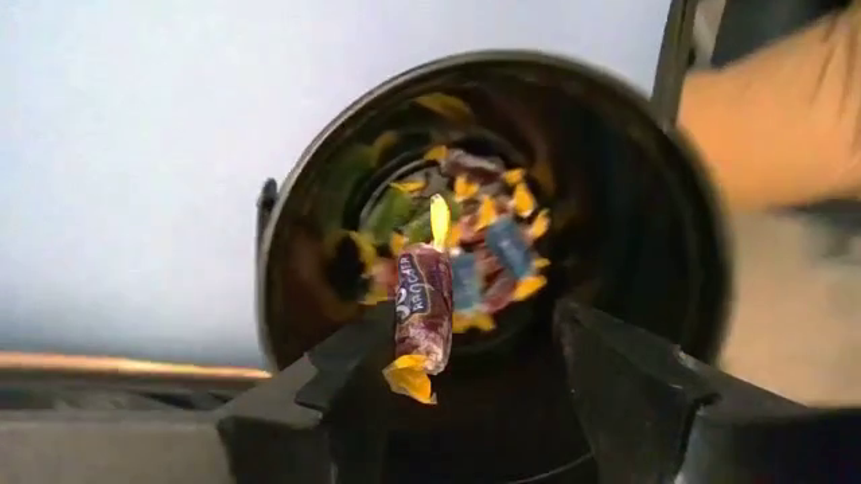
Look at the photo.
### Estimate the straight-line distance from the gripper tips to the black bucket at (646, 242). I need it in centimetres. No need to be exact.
10 centimetres

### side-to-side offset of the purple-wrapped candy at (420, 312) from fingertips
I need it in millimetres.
13 millimetres to the left

